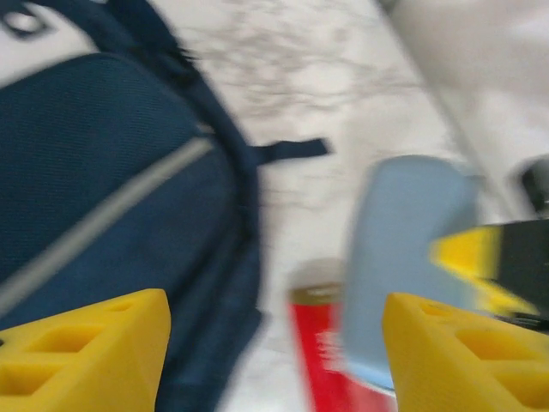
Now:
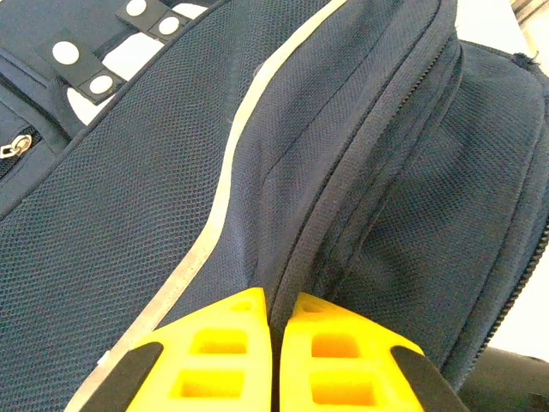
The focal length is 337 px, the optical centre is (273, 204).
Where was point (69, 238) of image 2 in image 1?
out of view
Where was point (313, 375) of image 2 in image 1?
on the gripper
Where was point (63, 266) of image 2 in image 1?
out of view
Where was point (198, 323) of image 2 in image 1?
on the gripper
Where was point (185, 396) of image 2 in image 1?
on the gripper
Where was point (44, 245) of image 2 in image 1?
out of view
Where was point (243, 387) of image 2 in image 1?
on the gripper
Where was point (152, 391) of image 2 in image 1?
on the gripper
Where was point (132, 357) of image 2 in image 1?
on the gripper
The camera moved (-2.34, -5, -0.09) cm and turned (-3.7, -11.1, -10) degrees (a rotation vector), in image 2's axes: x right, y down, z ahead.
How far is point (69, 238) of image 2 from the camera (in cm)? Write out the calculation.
In image 1: out of view, so can't triangulate
Depth ~ 12.7 cm
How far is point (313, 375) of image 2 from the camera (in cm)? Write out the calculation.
In image 1: it moves with the camera, so can't triangulate
Depth ~ 5.6 cm
